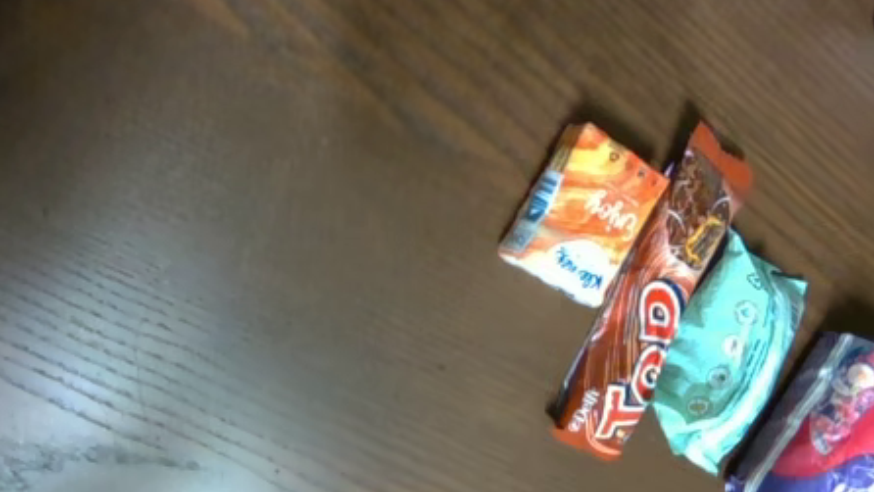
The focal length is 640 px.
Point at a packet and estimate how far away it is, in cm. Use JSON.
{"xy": [610, 381], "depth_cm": 33.3}
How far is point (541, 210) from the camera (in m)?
0.296
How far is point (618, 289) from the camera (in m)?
0.336
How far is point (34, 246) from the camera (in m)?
0.258
